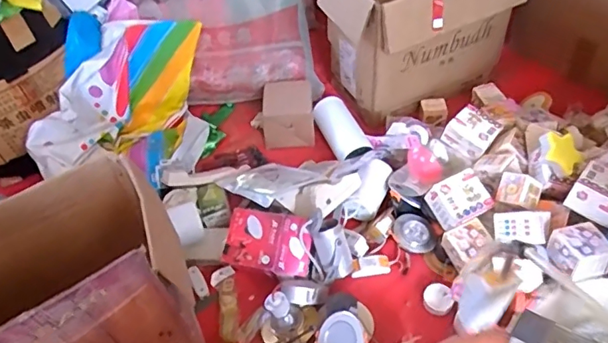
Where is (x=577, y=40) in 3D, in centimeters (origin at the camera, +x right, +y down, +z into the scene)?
(62.5, -29.9, 118.4)

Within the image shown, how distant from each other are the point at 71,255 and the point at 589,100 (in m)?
1.161

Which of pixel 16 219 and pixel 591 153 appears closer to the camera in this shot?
pixel 16 219

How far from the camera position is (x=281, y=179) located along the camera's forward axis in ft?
3.151

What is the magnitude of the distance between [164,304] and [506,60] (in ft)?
3.343

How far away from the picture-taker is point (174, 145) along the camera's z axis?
1107 mm

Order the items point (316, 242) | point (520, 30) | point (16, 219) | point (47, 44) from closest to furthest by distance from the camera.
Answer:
point (16, 219) < point (316, 242) < point (47, 44) < point (520, 30)

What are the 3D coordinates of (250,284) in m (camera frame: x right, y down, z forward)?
(-0.097, 0.205, 0.944)

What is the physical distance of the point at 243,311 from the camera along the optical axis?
2.988 feet

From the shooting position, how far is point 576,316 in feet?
0.846

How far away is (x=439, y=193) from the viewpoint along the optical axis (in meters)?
0.895

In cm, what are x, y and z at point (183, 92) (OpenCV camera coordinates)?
(-27.8, -18.3, 119.8)

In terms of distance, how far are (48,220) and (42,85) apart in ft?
1.499

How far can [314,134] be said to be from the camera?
3.908 ft

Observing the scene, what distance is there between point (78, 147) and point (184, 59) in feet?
0.977

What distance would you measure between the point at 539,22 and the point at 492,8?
17.5 centimetres

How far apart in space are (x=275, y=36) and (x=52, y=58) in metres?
0.474

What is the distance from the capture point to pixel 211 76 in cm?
118.3

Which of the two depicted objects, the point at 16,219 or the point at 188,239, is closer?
the point at 16,219

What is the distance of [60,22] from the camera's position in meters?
1.082

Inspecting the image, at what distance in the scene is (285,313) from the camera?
839 millimetres

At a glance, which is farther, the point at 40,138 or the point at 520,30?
the point at 520,30

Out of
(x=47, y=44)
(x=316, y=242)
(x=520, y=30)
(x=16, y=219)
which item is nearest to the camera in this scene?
(x=16, y=219)
